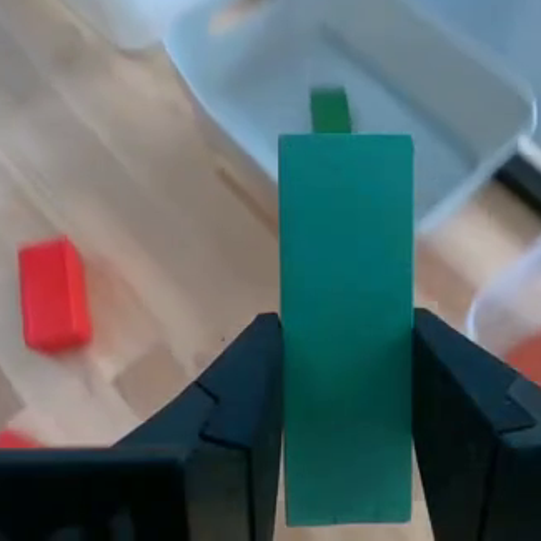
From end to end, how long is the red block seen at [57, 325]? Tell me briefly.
65 mm or so.
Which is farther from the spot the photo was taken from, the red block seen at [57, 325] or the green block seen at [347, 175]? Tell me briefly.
The farther one is the red block.
